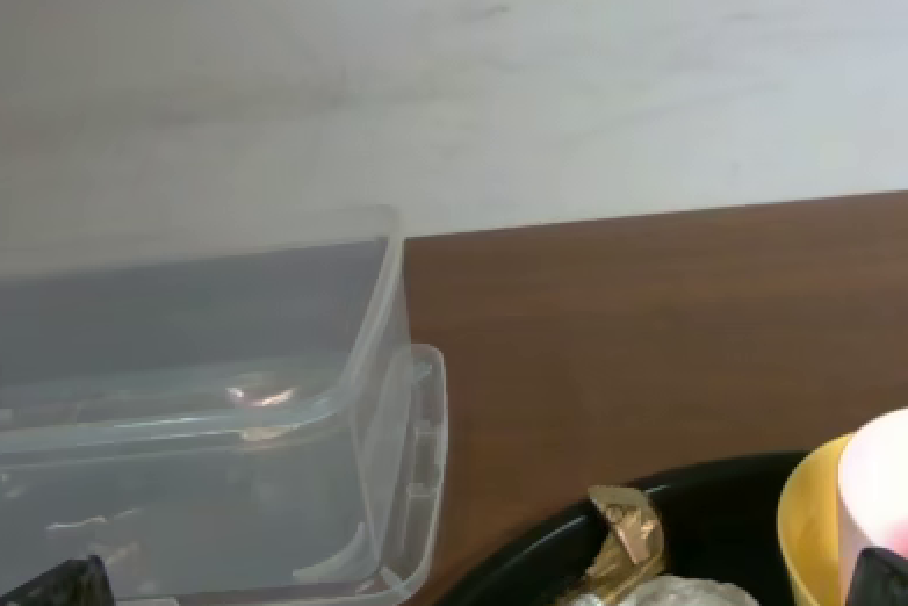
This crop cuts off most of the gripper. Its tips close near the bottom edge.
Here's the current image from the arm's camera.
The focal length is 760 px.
The side-to-side move that centers the gripper on the small black tray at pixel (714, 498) is 0.096 m right.
